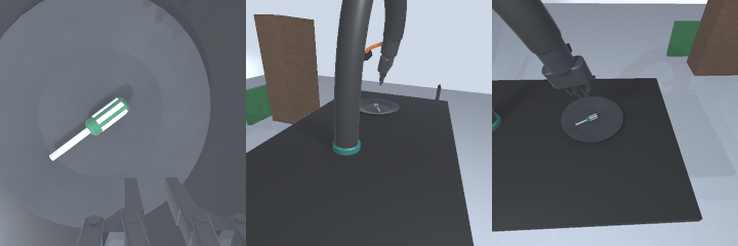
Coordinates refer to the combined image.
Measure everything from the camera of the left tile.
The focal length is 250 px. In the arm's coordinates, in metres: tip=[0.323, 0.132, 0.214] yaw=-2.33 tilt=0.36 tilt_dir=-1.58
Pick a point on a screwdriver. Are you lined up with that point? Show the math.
Screwdriver: at (97, 123)
Spot straight below the gripper: (92, 137)
Gap right in the image ≈ 0.000 m
Gap up in the image ≈ 0.016 m
Image right, in the arm's axes = (cos(yaw), sin(yaw)) = (cos(-2.33), sin(-2.33)) = (-0.688, -0.725)
Image up, in the arm's axes = (-sin(yaw), cos(yaw)) = (0.725, -0.688)
Move = gap right * image right + gap up * image up = 0.000 * (-0.688, -0.725) + 0.016 * (0.725, -0.688) = (0.012, -0.011) m
Target = tip + move = (0.323, 0.132) + (0.012, -0.011) = (0.335, 0.121) m
Length of the move = sqrt(0.012^2 + (-0.011)^2) = 0.016 m
Lined up (within 0.02 m)? 0.016 < 0.02, so yes
